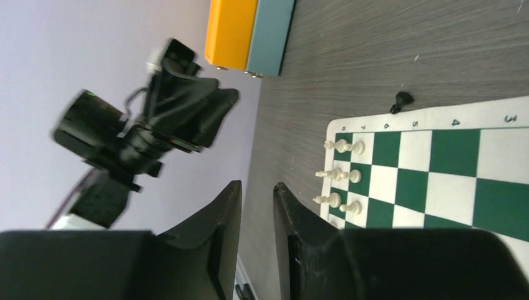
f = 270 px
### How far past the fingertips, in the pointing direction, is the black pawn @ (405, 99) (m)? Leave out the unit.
0.128

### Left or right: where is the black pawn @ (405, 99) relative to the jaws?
right

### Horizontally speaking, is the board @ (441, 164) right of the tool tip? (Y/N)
Y

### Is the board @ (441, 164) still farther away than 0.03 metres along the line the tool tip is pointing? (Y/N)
Y

